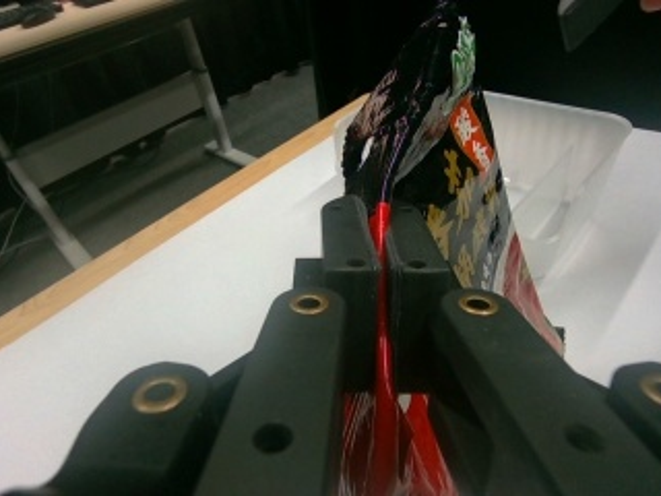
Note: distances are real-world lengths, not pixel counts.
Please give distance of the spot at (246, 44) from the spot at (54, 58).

137.6 centimeters

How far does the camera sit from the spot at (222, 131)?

189.7 centimeters

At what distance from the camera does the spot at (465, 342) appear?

6.6 centimeters

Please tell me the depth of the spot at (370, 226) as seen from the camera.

10.5 centimeters

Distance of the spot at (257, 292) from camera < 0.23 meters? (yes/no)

no

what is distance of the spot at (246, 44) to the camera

228.4 centimeters

